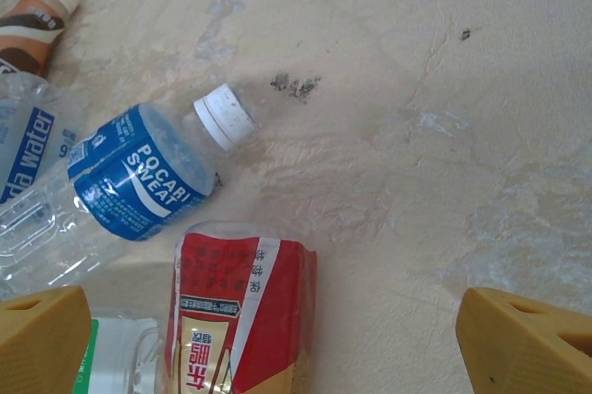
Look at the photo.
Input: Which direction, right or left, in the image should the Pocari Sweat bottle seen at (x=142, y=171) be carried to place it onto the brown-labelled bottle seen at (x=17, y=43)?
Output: left
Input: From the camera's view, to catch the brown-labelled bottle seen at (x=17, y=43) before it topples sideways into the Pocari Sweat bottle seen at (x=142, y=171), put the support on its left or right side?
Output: right
